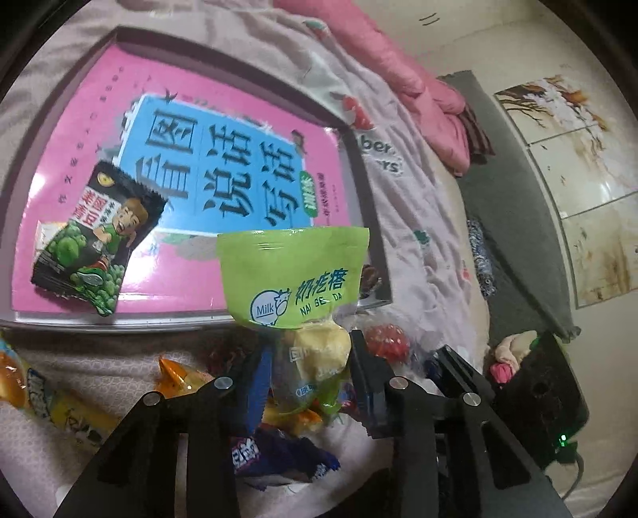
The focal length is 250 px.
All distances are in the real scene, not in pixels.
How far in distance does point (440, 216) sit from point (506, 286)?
0.965 metres

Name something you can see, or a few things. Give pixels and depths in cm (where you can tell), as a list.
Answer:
- yellow packet (52, 403)
- dark tray (223, 64)
- black green-pea packet (99, 239)
- blue packet (275, 454): 9.4 cm

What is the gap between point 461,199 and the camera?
124.8 cm

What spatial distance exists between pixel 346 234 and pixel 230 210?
0.091m

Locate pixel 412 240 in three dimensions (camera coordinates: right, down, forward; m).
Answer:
(0.156, -0.050, 0.364)

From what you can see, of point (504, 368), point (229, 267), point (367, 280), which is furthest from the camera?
point (504, 368)

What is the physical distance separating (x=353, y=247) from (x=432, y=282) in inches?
14.25

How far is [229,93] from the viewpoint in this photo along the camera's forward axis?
0.583ft

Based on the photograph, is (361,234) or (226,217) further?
(226,217)

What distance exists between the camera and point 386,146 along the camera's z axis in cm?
33.8

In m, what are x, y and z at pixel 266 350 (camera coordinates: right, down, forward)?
(-0.020, 0.033, 0.099)

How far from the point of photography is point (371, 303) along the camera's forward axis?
0.729 feet

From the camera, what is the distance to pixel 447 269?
465 mm

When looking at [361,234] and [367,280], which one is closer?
[361,234]

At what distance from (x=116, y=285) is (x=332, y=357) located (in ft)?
0.347

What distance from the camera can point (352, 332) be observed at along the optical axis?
0.115m

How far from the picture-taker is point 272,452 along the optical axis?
0.312ft

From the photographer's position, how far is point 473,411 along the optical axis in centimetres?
5.7
